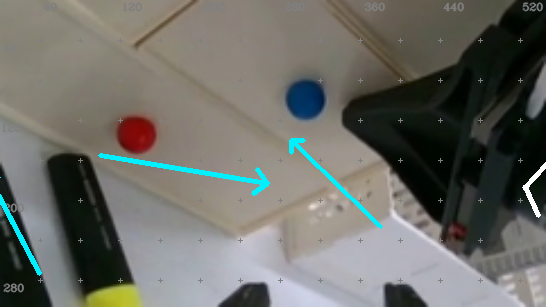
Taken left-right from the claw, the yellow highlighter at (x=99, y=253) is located 113 millimetres to the left.
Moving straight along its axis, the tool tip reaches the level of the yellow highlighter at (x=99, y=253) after 109 millimetres.
